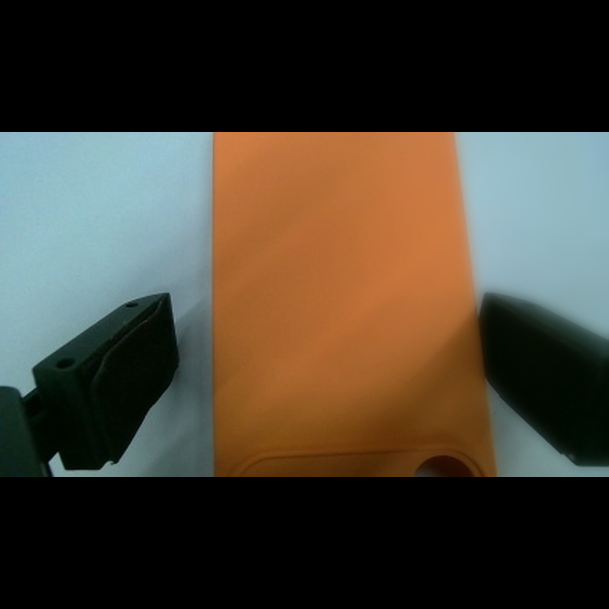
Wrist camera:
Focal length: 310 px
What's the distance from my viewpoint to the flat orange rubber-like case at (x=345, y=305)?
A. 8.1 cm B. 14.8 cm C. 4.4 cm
A

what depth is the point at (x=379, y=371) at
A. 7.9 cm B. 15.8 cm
A

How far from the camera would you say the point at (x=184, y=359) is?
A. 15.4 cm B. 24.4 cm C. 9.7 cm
C

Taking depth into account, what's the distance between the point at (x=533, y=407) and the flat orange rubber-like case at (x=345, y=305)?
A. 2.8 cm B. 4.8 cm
B

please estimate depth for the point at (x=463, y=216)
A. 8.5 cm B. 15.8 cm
A

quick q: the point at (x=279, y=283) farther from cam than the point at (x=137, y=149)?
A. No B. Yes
A

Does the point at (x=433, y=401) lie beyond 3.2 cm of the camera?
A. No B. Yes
B

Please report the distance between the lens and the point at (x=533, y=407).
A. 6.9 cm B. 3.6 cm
A

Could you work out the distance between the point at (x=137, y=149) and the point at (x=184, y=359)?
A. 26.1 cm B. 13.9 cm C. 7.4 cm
C

